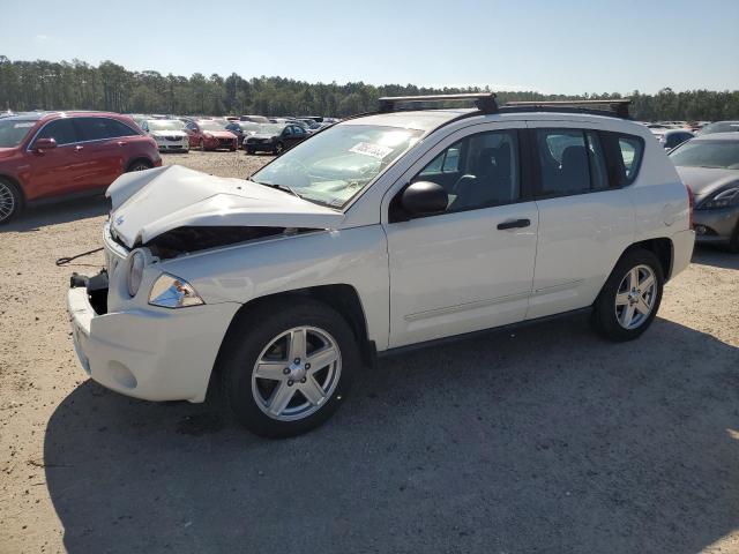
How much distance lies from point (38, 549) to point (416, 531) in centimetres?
163

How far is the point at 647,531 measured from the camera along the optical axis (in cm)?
265

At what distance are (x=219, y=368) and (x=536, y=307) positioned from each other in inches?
89.2

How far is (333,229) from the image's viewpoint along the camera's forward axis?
3260mm

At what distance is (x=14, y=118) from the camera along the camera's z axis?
9.91 meters

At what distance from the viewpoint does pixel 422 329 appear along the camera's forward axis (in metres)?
3.64

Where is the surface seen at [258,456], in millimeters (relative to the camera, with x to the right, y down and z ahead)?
(-612, 986, 3150)

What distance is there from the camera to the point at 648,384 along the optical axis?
13.5 feet

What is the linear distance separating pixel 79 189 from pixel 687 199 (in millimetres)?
9440

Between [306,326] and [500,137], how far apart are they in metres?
1.91

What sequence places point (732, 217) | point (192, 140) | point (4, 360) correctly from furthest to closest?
point (192, 140) > point (732, 217) > point (4, 360)

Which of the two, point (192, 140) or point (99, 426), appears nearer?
point (99, 426)

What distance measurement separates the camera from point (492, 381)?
410 cm

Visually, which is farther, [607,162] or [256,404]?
[607,162]

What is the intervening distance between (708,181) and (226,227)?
7.68 metres

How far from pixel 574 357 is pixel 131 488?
329cm

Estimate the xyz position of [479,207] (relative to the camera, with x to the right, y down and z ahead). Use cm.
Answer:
(73, -46, 377)

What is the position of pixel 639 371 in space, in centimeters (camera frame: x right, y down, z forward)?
(203, 71, 432)

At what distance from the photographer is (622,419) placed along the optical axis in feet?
11.9

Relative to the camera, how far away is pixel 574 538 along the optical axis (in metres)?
2.59

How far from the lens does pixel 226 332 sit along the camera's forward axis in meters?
3.10

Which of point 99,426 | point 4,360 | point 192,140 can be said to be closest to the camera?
point 99,426

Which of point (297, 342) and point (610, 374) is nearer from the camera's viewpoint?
point (297, 342)
